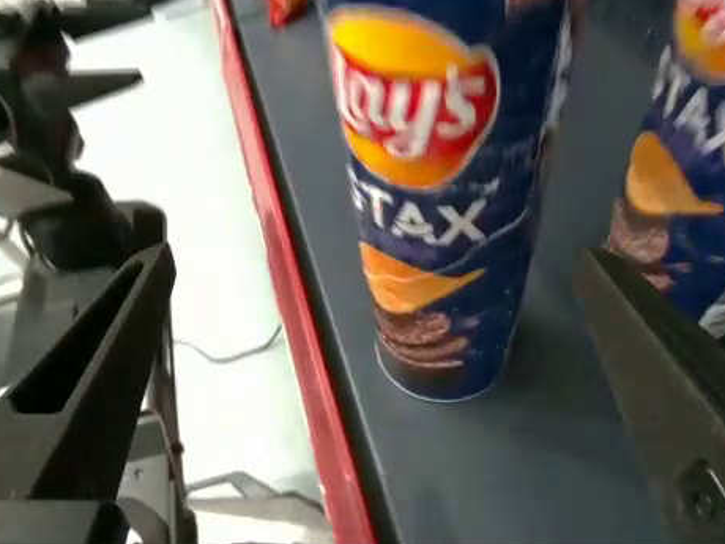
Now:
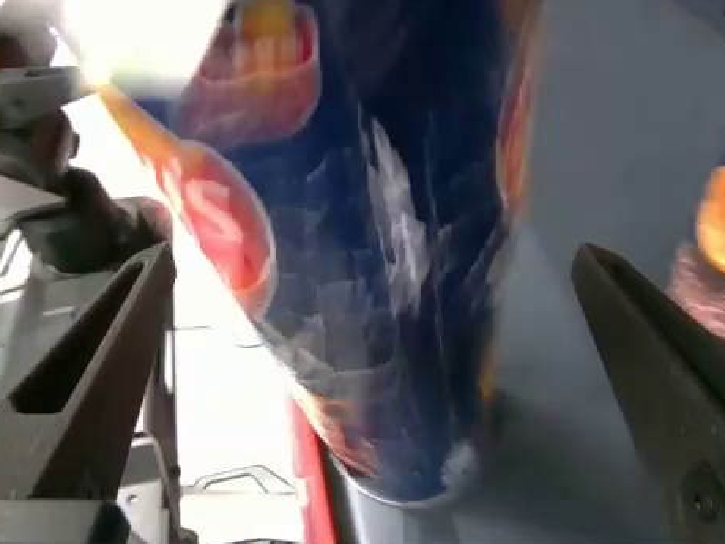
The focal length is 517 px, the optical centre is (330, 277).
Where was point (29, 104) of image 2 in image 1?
[54, 104]
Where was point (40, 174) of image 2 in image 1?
[51, 172]
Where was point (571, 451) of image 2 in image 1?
[538, 374]
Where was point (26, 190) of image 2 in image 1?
[36, 186]
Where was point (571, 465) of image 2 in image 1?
[539, 384]
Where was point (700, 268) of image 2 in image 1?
[627, 213]
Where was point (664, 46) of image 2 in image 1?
[600, 63]
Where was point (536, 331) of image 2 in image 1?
hidden
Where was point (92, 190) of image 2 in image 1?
[95, 191]
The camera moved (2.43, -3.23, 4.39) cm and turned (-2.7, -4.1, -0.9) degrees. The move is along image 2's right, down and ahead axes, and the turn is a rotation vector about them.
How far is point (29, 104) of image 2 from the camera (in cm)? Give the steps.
Same point in image 1: (54, 104)
Lens distortion: small
With the camera's turn undone = (54, 104) rotated by (2.7, 4.1, 0.9) degrees = (99, 79)
Parallax in x = 99 - 29 = 70 px
Pixels from centre = 99 - 330 = -231 px
Depth = (focal length * move right - pixels from centre * move ahead) / parallax = (517 * 2.43 - (-231) * 4.39) / 70 = (1256.31 - (-1014.09)) / 70 = 2270.4 / 70 = 32.4 cm
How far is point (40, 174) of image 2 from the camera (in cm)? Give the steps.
Same point in image 1: (51, 172)
Lens distortion: small
With the camera's turn undone = (51, 172) rotated by (2.7, 4.1, 0.9) degrees = (96, 147)
Parallax in x = 96 - 40 = 56 px
Pixels from centre = 96 - 330 = -234 px
Depth = (focal length * move right - pixels from centre * move ahead) / parallax = (517 * 2.43 - (-234) * 4.39) / 56 = (1256.31 - (-1027.26)) / 56 = 2283.57 / 56 = 40.8 cm
